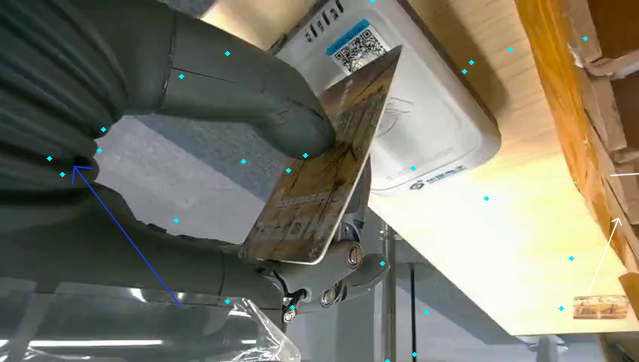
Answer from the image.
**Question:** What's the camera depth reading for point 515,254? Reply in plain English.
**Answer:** The depth of point 515,254 is 32.4 cm.

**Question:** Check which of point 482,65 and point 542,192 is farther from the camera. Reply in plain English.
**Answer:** From the camera's viewpoint, the farther of point 482,65 and point 542,192 is point 542,192.

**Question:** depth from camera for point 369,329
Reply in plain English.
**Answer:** The depth of point 369,329 is 112.5 cm.

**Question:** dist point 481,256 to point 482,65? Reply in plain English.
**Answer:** The distance from point 481,256 to point 482,65 is 23.1 cm.

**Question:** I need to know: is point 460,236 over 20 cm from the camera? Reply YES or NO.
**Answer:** YES

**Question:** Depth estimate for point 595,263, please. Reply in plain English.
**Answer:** Seen from the camera, point 595,263 lies at a depth of 32.2 cm.

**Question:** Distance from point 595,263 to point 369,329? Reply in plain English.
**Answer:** The distance from point 369,329 to point 595,263 is 91.5 cm.

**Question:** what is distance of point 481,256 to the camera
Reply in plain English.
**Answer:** The picture puts point 481,256 at a depth of 33.5 cm.

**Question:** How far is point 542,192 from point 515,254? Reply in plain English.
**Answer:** In the real scene, point 542,192 and point 515,254 are separated by 10.5 cm, point to point.

